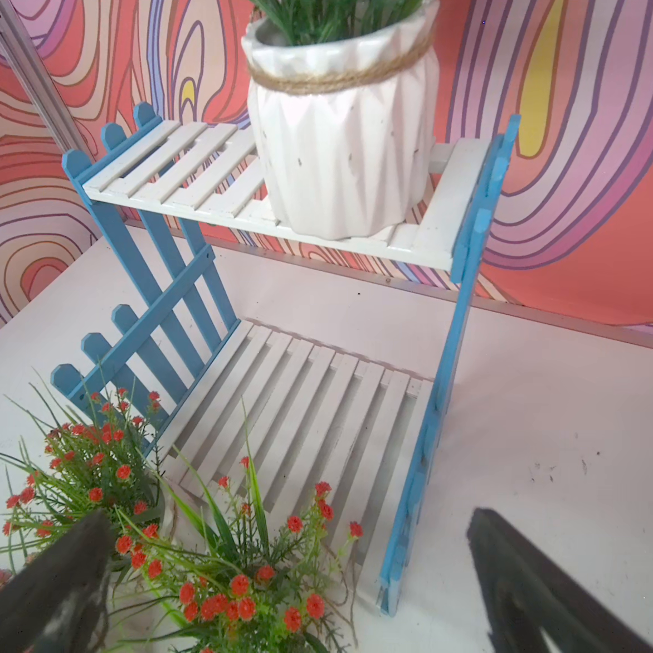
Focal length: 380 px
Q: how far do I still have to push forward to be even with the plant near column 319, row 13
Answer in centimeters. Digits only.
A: 12.5
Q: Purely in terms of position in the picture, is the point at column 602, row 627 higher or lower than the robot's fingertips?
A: Lower.
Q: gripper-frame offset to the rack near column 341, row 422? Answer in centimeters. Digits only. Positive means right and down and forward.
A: +4.9, +20.5, +27.6
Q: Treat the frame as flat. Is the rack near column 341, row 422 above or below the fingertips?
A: Above.
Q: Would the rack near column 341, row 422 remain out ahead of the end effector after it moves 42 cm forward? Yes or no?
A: No.
